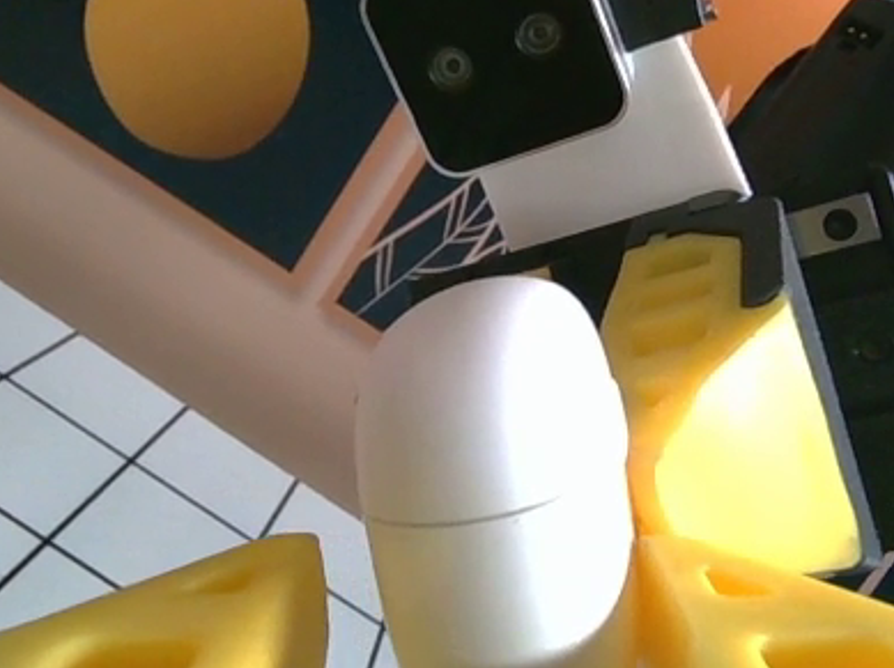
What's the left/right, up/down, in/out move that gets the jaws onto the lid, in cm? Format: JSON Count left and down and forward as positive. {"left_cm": 0.0, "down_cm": -2.8, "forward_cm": -0.7}
